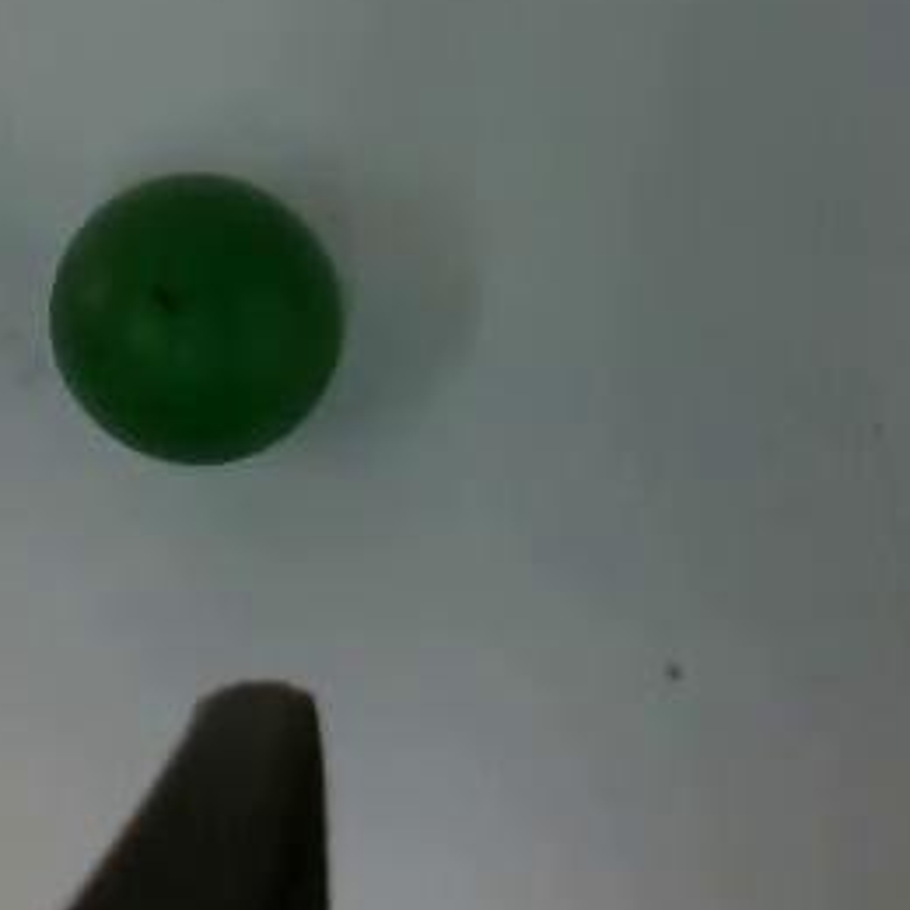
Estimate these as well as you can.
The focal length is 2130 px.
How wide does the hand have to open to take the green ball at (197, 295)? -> Somewhere near 4.4 centimeters.
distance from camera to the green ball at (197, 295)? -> About 31.3 centimeters.
